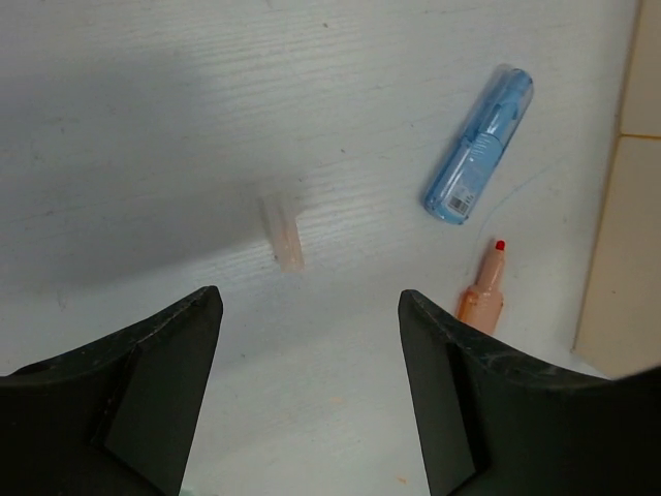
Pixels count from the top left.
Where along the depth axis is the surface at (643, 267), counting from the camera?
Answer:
Approximately 9.8 inches.
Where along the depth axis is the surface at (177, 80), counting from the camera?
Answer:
Approximately 6.5 inches.
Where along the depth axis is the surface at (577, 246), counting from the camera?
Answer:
Approximately 10.8 inches.
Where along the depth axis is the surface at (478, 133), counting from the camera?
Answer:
Approximately 8.2 inches.
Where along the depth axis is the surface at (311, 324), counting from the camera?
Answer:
Approximately 8.9 inches.
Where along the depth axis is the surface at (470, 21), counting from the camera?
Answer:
Approximately 7.7 inches.
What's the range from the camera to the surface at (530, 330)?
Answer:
Approximately 11.4 inches.
